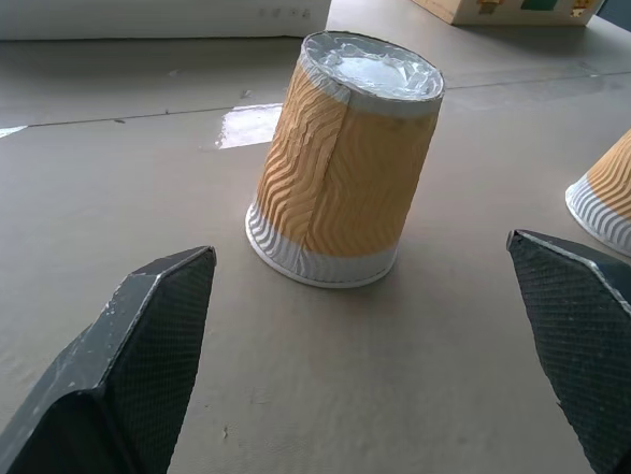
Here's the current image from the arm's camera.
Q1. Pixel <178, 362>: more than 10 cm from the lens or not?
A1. Nope

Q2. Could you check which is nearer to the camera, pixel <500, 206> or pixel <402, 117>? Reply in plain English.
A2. Pixel <402, 117> is the nearer one.

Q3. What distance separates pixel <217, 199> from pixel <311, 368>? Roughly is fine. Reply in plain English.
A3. Roughly 9 cm.

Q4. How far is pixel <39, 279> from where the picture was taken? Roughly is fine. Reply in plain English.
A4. Estimated at 15 cm.

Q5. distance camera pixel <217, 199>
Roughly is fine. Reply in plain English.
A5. That's 20 cm.

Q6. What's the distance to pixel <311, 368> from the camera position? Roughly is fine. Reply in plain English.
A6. Estimated at 15 cm.

